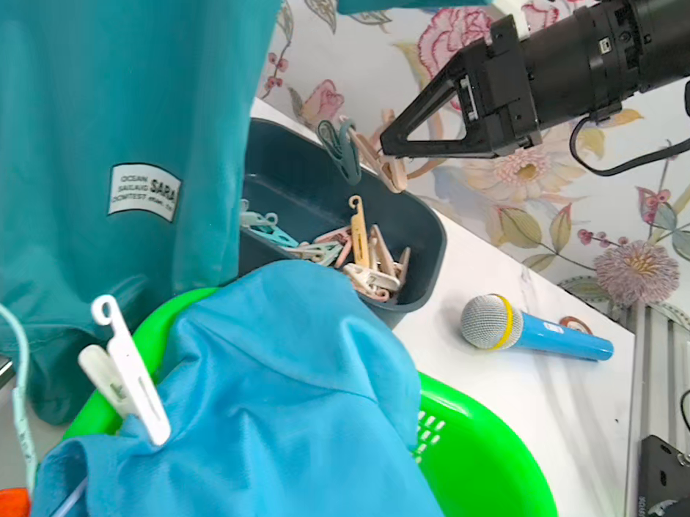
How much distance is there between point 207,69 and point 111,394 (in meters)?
0.16

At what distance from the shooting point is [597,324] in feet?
2.00

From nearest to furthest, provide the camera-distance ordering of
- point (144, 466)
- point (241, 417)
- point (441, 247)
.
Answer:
point (144, 466) < point (241, 417) < point (441, 247)

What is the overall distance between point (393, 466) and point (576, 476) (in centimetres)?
26.7

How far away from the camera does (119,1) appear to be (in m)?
0.24

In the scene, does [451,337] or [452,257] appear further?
[452,257]

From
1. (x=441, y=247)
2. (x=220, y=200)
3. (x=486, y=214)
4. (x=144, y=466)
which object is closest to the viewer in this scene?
(x=144, y=466)

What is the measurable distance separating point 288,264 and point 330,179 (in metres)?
0.22

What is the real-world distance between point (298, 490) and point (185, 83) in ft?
0.70

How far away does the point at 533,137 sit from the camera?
12.78 inches

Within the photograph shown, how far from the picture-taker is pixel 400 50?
65.7 centimetres

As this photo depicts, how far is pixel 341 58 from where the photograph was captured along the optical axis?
2.268 feet

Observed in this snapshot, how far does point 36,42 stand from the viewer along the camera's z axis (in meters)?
0.25

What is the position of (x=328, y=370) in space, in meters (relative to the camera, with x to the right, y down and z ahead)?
(-0.011, 0.059, 0.270)

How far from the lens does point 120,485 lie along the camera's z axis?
0.688ft

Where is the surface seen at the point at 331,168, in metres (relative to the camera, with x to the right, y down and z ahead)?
(-0.019, -0.085, 0.522)

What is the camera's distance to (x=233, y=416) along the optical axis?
10.38 inches

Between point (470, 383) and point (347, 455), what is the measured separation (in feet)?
0.80

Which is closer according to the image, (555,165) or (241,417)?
(241,417)

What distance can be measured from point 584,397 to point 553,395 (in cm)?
3.9

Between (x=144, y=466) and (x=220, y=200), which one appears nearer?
(x=144, y=466)

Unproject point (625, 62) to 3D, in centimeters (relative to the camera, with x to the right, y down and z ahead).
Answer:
(15.3, -10.0, 31.1)

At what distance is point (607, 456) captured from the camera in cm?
47.9
